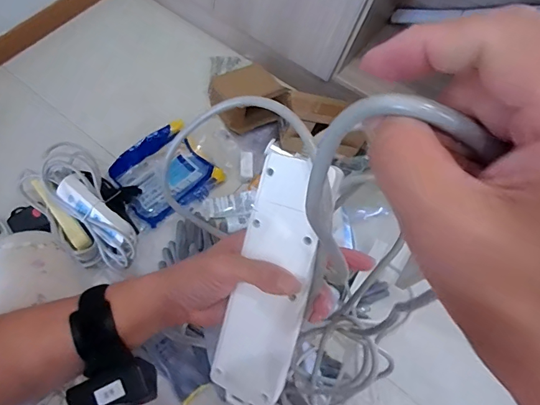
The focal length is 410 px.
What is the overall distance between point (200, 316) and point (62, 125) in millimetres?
983

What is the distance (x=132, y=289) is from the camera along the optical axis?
335 mm

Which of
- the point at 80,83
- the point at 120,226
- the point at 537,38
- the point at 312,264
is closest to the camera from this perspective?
the point at 537,38

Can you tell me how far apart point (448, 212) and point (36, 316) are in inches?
12.57

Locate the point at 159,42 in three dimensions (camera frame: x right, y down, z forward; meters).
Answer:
(-0.343, -0.495, 1.210)

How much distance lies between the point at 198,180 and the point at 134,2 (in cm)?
65.1

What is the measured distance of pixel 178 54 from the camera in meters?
1.237

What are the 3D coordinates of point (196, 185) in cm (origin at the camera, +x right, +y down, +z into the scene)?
(-18.6, -4.2, 99.8)

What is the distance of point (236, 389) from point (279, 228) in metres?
0.133

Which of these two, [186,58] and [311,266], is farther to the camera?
[186,58]

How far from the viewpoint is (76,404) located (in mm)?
315

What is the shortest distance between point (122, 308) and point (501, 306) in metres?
0.279

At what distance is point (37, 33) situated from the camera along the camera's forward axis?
3.641 ft

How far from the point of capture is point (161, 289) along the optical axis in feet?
1.088

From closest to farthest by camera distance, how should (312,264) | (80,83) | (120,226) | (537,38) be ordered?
(537,38), (312,264), (120,226), (80,83)

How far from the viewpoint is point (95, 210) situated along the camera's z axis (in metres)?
0.753

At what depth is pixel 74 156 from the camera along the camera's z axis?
79.8 centimetres

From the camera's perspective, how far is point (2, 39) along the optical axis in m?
1.050

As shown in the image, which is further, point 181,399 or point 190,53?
point 190,53

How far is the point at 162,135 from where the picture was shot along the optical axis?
979 mm

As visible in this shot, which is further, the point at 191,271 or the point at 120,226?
the point at 120,226

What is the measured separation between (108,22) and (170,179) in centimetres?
58.9

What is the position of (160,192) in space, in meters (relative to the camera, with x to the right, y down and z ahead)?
(-0.271, -0.024, 0.972)
